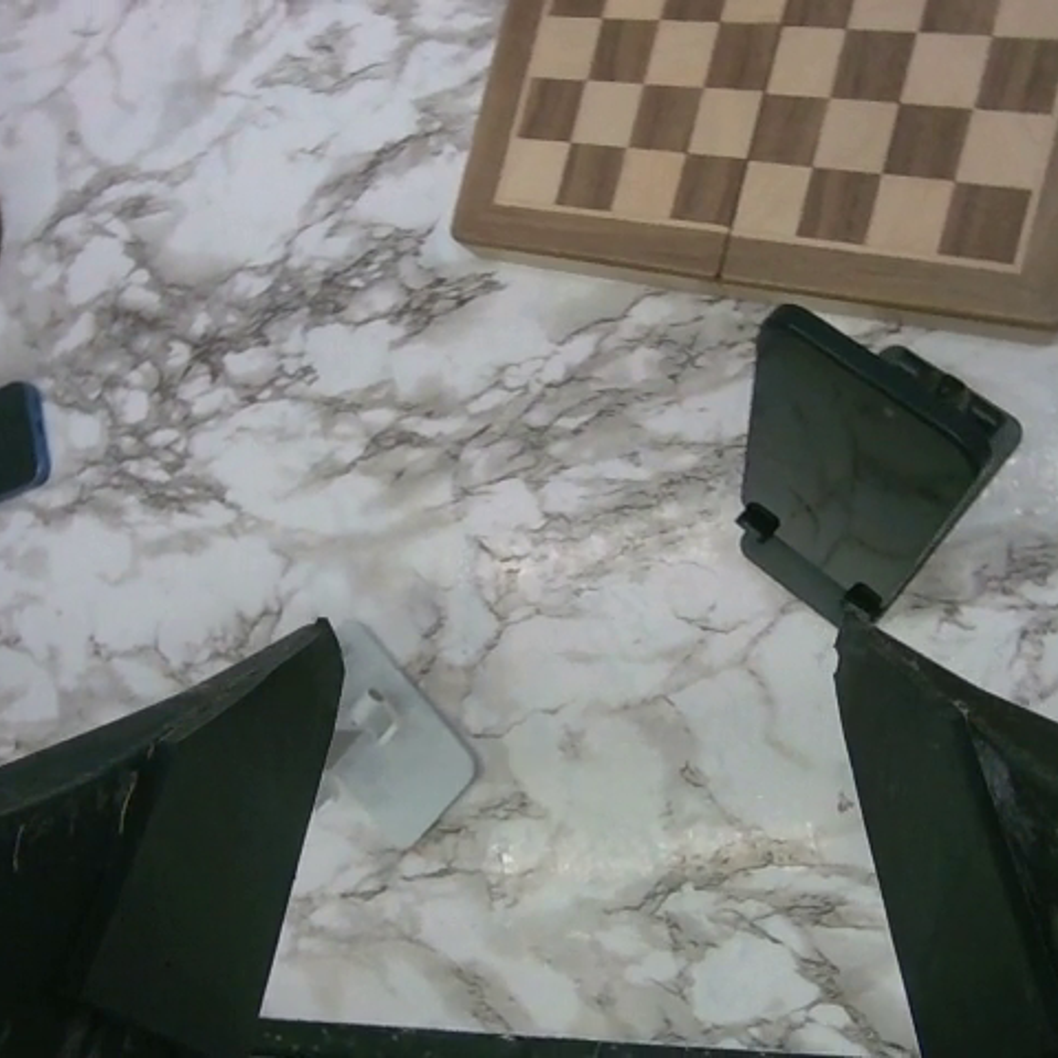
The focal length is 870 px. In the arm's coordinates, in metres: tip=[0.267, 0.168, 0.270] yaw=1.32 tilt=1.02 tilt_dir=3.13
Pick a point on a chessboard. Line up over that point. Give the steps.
Chessboard: at (862, 153)
Going straight down, the gripper lands at: (811, 631)
Gap right in the image ≈ 0.033 m
Gap up in the image ≈ 0.202 m
Image right, in the arm's axes = (cos(yaw), sin(yaw)) = (cos(1.32), sin(1.32)) = (0.248, 0.969)
Image up, in the arm's axes = (-sin(yaw), cos(yaw)) = (-0.969, 0.248)
Move = gap right * image right + gap up * image up = 0.033 * (0.248, 0.969) + 0.202 * (-0.969, 0.248) = (-0.188, 0.082) m
Goal = tip + move = (0.267, 0.168) + (-0.188, 0.082) = (0.079, 0.250) m
Length of the move = sqrt((-0.188)^2 + 0.082^2) = 0.205 m
Lined up already (within 0.02 m)? 0.205 >= 0.02, so no
